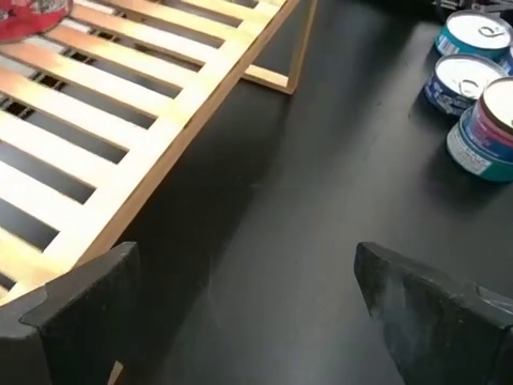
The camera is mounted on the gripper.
Operator: Compute the lateral displacement of the teal-labelled can near <496, 170> from the center of the fingertips.
Robot: right: 0.276 metres
Operator: What distance separates the teal-labelled can near <496, 170> from the camera?
Robot: 0.353 metres
